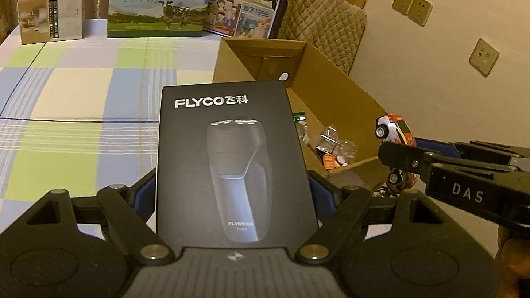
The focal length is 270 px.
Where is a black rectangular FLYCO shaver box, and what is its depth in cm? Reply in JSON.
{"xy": [232, 183], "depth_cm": 12.9}
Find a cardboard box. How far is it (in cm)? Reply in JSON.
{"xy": [50, 8], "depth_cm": 53.3}
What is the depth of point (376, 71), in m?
0.972
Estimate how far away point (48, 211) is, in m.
0.072
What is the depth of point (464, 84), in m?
0.618
